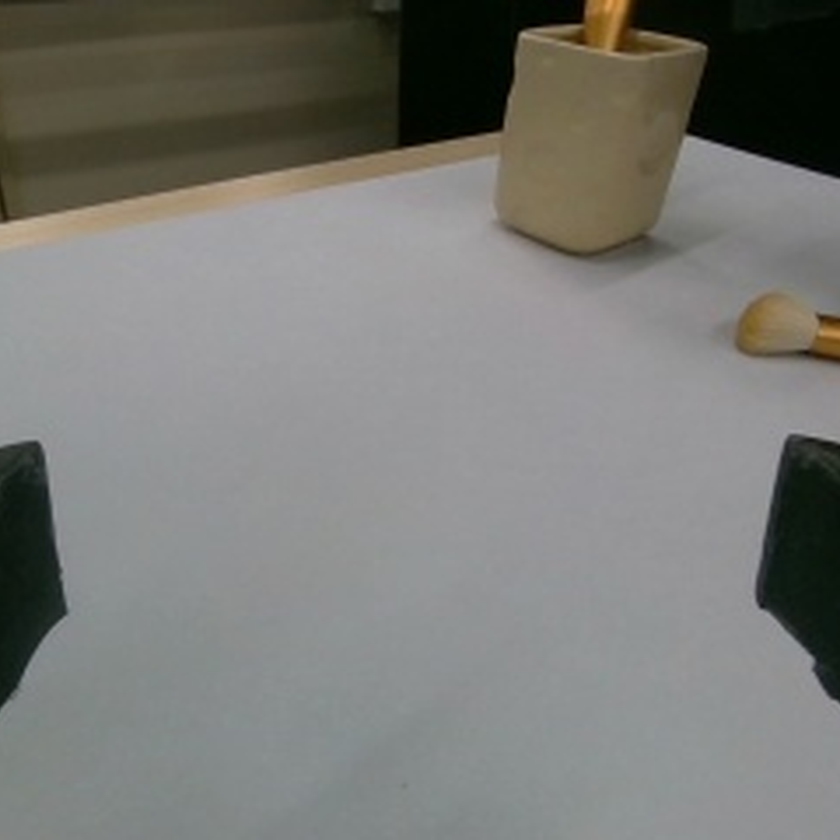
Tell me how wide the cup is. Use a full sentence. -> The cup measures 0.097 m across.
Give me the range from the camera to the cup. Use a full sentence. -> The distance from the camera to the cup is 0.388 m.
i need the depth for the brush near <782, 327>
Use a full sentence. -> The estimated depth of the brush near <782, 327> from the camera is 0.346 m.
